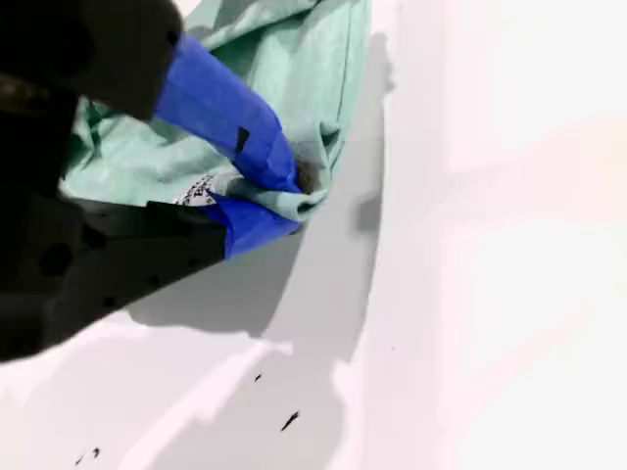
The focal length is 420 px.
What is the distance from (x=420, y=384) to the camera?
5.10 inches

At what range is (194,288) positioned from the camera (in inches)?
6.66

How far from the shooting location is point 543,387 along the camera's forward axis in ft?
0.40

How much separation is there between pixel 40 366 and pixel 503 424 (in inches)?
6.97

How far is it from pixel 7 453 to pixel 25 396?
22 mm

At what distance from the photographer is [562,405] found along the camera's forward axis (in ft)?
0.39

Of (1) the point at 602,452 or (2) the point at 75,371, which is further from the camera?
(2) the point at 75,371

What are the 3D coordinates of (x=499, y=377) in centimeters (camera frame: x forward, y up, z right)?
(12.4, -4.8, 4.8)

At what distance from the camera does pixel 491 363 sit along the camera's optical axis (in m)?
0.13

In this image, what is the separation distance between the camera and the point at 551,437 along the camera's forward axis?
11.5cm

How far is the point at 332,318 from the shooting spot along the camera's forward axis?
0.15 metres

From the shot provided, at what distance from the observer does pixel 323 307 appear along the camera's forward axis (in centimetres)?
15.0

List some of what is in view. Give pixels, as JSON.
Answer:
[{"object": "printed label", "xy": [200, 186]}, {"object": "tshirt", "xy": [304, 58]}]

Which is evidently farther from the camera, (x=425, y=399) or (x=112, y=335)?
(x=112, y=335)

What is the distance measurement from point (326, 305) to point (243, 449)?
55 millimetres

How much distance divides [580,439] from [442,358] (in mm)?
39

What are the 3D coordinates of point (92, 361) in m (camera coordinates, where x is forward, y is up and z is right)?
(0.172, -0.060, -0.097)
